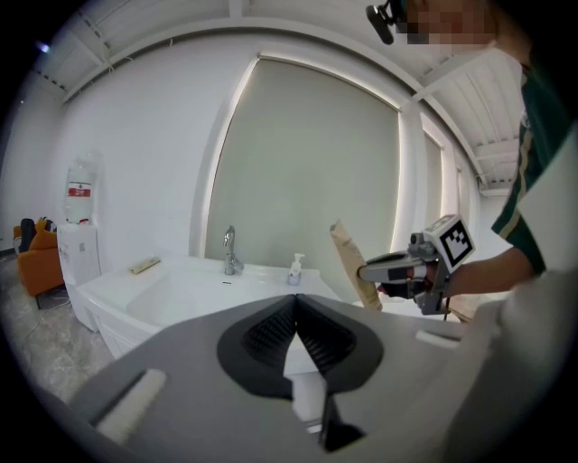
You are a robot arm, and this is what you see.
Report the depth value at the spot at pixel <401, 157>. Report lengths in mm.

It's about 1065 mm away.

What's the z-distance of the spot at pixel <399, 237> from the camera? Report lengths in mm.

Roughly 1065 mm.

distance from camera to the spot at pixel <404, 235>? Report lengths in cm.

It's about 102.2 cm away.

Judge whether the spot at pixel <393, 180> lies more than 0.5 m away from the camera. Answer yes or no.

yes

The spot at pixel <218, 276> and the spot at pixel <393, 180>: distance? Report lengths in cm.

Straight line: 156.3 cm.

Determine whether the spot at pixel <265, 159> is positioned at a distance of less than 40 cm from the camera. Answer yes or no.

no

